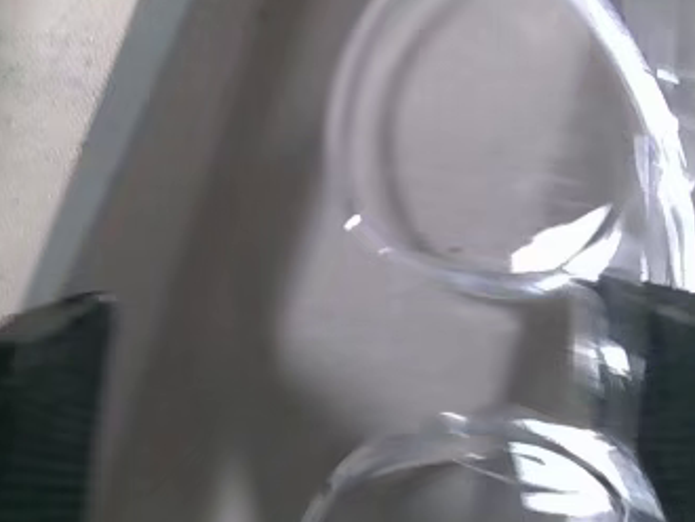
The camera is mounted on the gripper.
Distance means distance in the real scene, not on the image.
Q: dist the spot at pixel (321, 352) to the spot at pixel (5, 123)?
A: It's about 2.9 in.
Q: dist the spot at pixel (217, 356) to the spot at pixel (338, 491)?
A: It's about 1.1 in.
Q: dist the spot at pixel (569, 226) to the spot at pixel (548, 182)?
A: It's about 0.3 in.
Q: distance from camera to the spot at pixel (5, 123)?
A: It's 5.8 in away.
